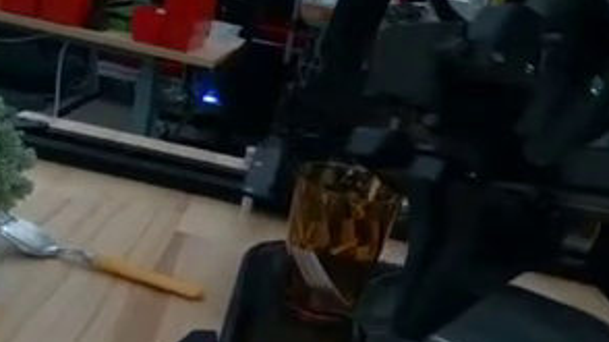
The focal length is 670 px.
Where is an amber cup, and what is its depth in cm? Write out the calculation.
Location: (344, 202)
Endpoints: (288, 235), (380, 252)
Size in pixels = sqrt((380 - 288)**2 + (252 - 235)**2) = 94 px
Physical size ~ 7.4 cm
Distance = focal length * physical size / size in pixels = 670 * 7.4 / 94 = 52.7 cm
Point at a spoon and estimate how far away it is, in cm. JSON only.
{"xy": [17, 229], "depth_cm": 57.4}
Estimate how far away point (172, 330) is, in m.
0.499
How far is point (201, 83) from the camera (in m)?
2.971
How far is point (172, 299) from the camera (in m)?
0.542
